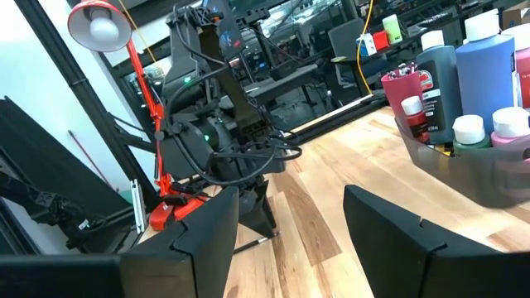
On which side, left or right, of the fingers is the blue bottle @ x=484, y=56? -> Right.
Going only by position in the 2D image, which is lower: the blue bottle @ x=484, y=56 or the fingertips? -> The fingertips.
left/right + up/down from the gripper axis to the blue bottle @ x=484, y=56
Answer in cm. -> 21.1 centimetres right, then 4.8 centimetres up.
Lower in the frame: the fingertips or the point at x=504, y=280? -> The point at x=504, y=280.
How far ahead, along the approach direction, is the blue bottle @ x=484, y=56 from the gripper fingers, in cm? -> Around 19.8 centimetres.
